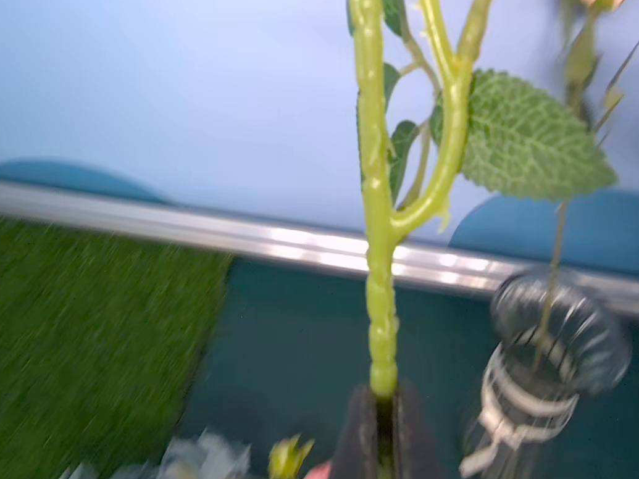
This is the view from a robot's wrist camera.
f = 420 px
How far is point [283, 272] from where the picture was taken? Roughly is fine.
66 centimeters

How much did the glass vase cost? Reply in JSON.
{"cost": null, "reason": "can't tell from the photo"}

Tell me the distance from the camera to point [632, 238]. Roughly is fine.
45 centimeters

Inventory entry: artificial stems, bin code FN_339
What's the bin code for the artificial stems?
The bin code for the artificial stems is FN_339.

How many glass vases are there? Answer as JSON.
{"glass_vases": 1}

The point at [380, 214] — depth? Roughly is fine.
9 centimeters

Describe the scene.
A dark gripper holds a green artificial-looking stem with leaves above a dark green surface. A clear glass vase with a light-coloured bow stands on the right, and a patch of fake grass lies on the left. Behind them are a shiny metal strip and a pale blue backdrop with darker blue shapes.

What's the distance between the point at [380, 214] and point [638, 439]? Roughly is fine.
55 centimeters

